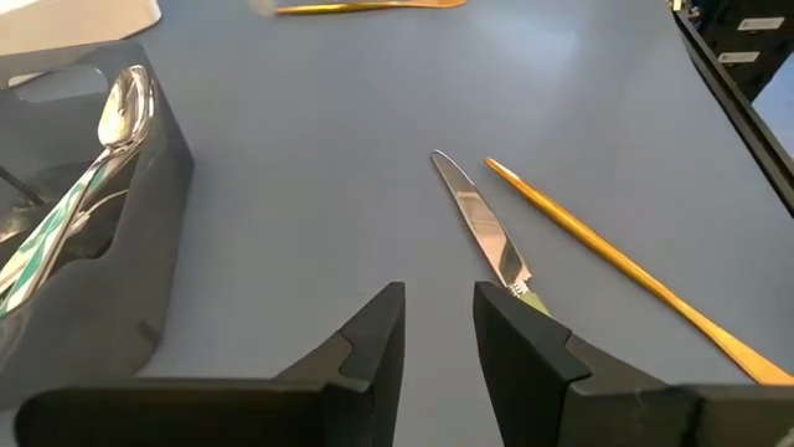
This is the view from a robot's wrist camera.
The lateral shift required before the jaws line up with the thin utensil at pixel (x=762, y=370) is 16.0 cm right.
The TCP reaches the shiny silver utensil at pixel (x=125, y=122) after a tool-frame translation of 16.8 cm left, 3.4 cm up and 13.8 cm forward.
The approach depth from the fingertips to the silver knife at pixel (x=511, y=268) is about 10.8 cm.
Seen from the wrist camera, the silver knife at pixel (x=511, y=268) is offset from the fingertips by 5.2 cm right.
